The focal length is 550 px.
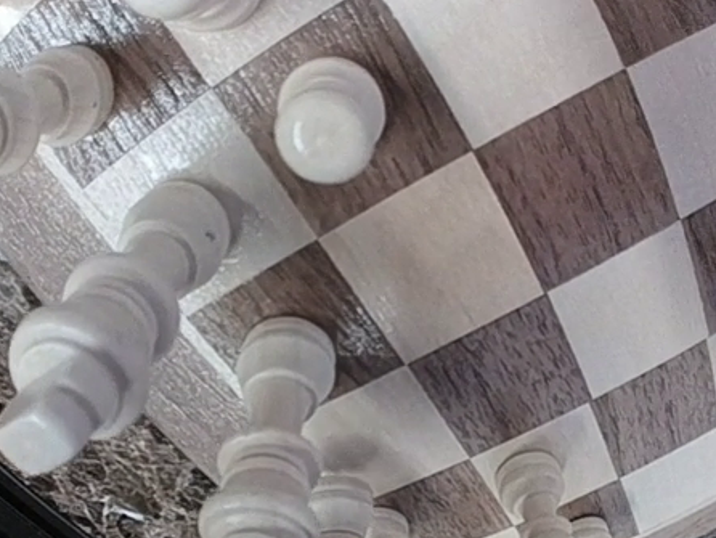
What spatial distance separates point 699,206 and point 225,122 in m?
0.09

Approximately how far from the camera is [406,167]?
8.7cm

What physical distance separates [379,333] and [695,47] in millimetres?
77

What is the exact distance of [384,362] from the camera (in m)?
0.10

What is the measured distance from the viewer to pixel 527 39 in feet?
0.26

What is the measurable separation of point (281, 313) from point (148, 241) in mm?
32

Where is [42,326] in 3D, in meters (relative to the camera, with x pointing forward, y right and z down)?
(0.048, -0.031, 0.005)

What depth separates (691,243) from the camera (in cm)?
9.3

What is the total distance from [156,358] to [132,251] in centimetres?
1.8

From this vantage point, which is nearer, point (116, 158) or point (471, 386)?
point (116, 158)

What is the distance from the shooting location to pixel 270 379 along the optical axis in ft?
0.28

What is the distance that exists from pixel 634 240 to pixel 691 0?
0.04 m

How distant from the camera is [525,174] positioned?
0.288 ft

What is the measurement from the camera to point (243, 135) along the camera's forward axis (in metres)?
0.09

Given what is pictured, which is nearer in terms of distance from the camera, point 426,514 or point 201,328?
point 201,328

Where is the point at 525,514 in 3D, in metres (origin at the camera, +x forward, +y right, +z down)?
(0.106, 0.036, 0.052)

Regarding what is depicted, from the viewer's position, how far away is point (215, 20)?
70mm

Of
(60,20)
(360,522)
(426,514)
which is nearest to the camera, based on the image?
(60,20)

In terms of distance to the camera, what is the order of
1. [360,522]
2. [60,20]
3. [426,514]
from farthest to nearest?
[426,514] > [360,522] > [60,20]

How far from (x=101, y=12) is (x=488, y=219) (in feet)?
0.24

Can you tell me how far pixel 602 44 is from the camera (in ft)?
0.26

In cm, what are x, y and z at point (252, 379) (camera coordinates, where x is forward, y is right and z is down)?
(8.8, -1.7, 1.8)

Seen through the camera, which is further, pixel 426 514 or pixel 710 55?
pixel 426 514
